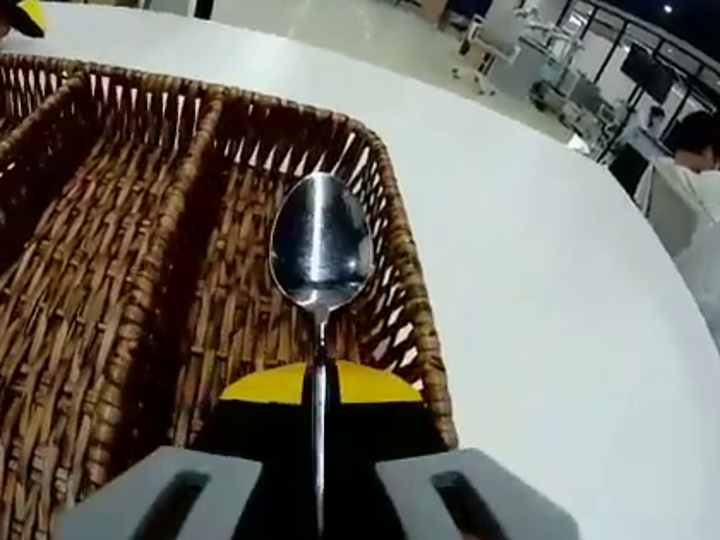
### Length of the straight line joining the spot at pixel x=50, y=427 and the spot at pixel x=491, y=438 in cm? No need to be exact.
Around 17 cm, point to point.

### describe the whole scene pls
A gripper with yellow and black tips is in the foreground with a metal spoon between its fingers, over a divided brown wicker basket. The basket sits on a white table with a curved edge. Behind it is an office-like room with chairs, equipment and a dark-haired person sitting at the right.

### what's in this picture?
A gripper is holding a shiny metal spoon over a brown woven basket with dividers on a white table.

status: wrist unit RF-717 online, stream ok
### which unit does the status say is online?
RF-717

